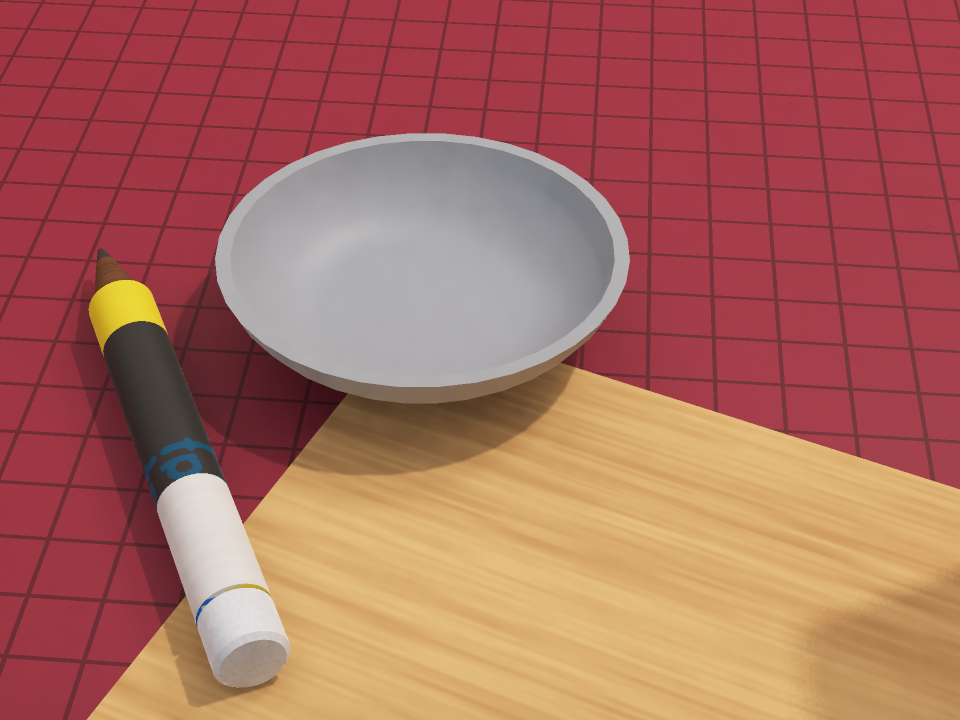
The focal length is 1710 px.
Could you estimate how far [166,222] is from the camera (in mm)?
383

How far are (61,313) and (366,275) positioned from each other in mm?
64

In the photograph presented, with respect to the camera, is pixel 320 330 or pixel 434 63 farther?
pixel 434 63

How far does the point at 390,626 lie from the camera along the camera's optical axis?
0.29m

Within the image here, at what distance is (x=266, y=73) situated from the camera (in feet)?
1.41

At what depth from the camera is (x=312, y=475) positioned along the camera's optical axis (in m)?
0.32

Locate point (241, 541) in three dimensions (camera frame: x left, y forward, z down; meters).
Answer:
(0.041, 0.294, 0.031)

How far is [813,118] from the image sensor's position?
41.6cm

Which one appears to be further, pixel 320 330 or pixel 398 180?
pixel 398 180

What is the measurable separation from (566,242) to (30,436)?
11.6 cm

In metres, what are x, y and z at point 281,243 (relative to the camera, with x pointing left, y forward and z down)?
(0.042, 0.359, -0.024)

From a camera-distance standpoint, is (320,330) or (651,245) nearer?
(320,330)

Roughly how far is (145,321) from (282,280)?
3.2 centimetres

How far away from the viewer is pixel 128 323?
0.34 metres

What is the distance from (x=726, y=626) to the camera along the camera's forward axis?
29.6 centimetres

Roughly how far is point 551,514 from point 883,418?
71mm

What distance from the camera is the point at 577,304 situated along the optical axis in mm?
347
